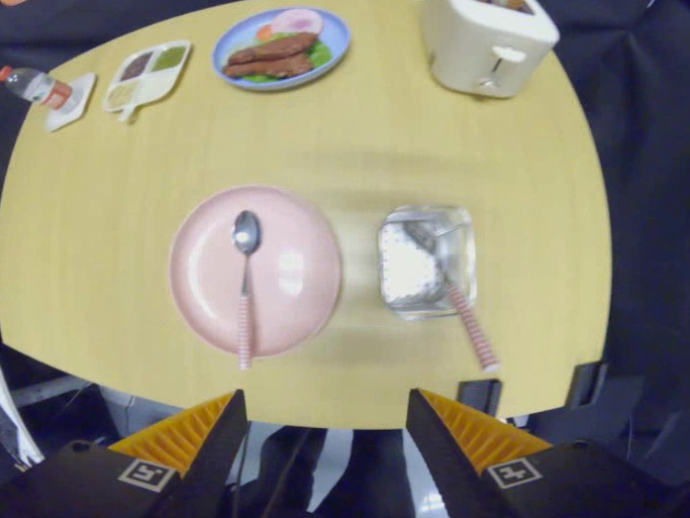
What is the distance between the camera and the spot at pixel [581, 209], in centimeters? Somewhere near 34.5 cm.
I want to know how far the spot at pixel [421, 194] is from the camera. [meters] I'd say 0.354 m.
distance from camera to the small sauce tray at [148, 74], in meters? Approximately 0.355 m.
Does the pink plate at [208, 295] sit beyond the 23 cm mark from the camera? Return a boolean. True
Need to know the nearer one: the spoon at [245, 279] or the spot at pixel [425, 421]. I'd say the spot at pixel [425, 421].
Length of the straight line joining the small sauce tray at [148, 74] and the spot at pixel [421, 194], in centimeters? About 48.0 cm.
